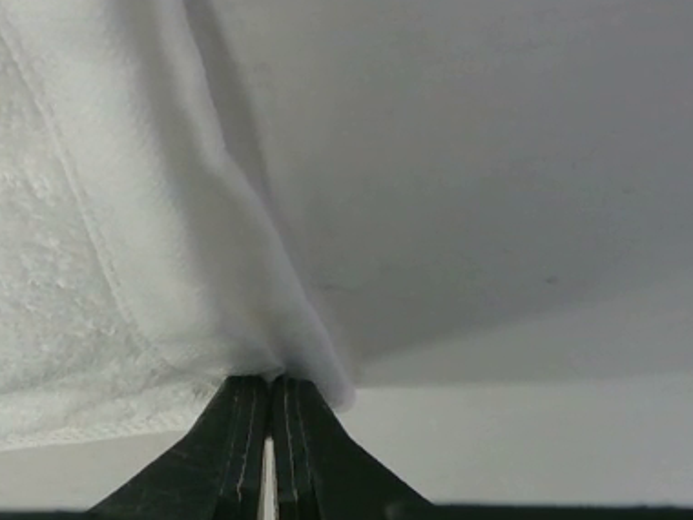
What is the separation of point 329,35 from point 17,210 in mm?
56

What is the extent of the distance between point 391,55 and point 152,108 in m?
0.032

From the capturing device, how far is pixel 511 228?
0.114 meters

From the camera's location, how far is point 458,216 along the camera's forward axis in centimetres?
11.1

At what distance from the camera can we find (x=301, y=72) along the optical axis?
8.7 cm

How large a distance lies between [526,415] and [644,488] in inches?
2.55

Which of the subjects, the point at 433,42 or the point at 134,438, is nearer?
the point at 433,42

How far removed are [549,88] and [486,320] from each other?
5.3 centimetres

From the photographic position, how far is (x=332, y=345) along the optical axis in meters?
0.137

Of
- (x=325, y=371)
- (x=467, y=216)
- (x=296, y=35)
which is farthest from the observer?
(x=325, y=371)

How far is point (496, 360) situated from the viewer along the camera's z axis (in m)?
0.146

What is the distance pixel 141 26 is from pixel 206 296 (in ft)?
0.162

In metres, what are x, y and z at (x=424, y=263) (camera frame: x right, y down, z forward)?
(0.012, 0.001, 0.120)

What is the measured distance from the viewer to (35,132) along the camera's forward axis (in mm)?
97

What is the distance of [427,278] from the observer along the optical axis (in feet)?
0.404

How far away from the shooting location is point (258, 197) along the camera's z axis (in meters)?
0.105

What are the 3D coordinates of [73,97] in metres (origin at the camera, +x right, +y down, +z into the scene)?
(-0.037, -0.022, 0.094)

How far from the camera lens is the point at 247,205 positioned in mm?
106

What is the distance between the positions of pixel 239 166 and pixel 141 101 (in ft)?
0.052

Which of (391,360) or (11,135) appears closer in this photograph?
(11,135)

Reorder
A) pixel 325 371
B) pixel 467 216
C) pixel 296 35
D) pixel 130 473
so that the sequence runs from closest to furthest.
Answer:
1. pixel 296 35
2. pixel 467 216
3. pixel 325 371
4. pixel 130 473

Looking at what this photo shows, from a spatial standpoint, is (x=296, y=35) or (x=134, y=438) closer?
(x=296, y=35)

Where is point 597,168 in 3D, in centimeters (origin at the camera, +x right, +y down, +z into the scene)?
(3.5, -1.3, 10.4)
